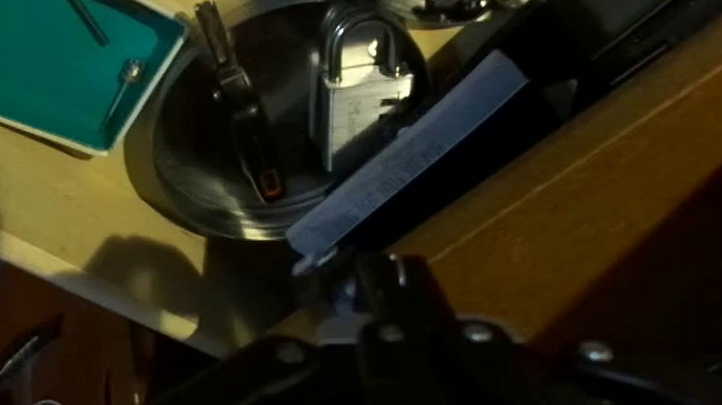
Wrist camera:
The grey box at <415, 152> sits 31.0 cm from the camera.
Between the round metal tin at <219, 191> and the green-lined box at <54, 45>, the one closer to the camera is the green-lined box.
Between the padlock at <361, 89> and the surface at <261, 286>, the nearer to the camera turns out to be the padlock at <361, 89>.
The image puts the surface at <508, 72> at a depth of 30.0 cm.
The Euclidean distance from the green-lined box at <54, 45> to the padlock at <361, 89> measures 13.0 cm.
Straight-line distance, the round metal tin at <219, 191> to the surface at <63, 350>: 48.3 cm.
